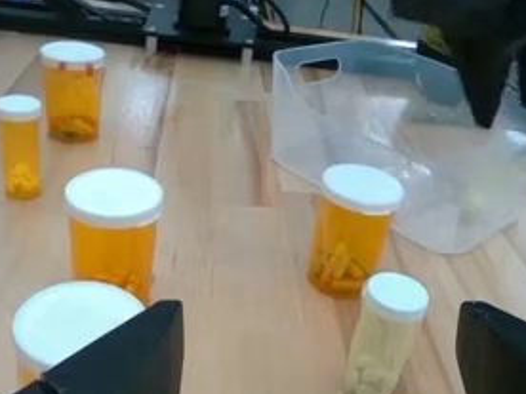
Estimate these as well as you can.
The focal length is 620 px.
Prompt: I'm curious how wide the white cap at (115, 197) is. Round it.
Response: 4cm

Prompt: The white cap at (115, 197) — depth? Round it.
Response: 30cm

